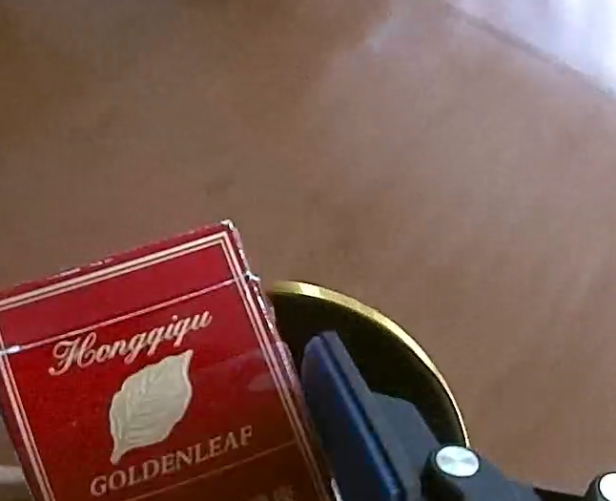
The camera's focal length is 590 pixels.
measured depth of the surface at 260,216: 0.69 m
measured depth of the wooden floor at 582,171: 0.68 m
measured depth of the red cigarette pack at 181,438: 0.10 m
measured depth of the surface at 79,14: 0.92 m
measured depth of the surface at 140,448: 0.10 m
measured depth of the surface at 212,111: 0.77 m
